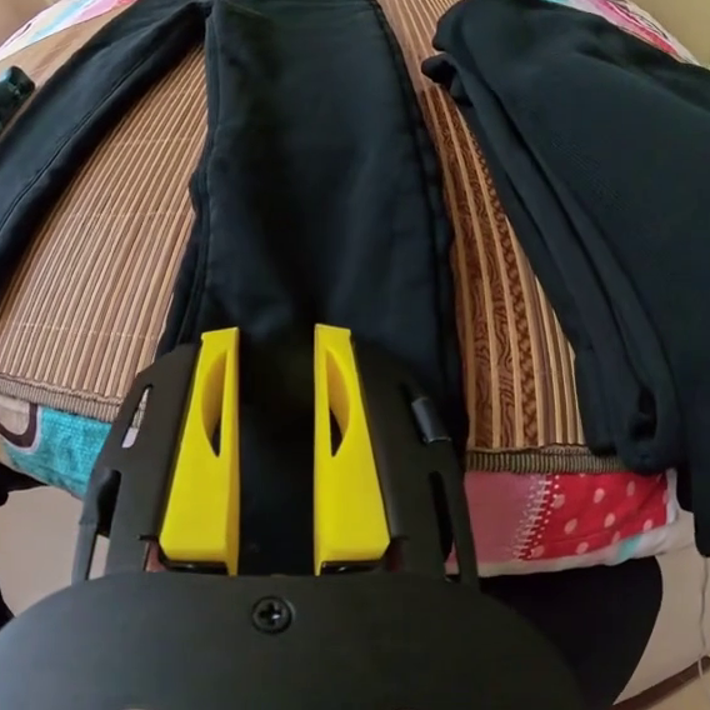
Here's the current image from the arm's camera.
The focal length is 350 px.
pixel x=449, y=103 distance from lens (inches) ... 9.8
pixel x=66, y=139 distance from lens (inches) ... 7.3
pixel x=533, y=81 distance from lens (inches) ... 5.6
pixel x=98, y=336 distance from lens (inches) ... 6.4
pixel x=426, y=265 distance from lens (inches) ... 6.6
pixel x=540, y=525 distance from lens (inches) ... 6.3
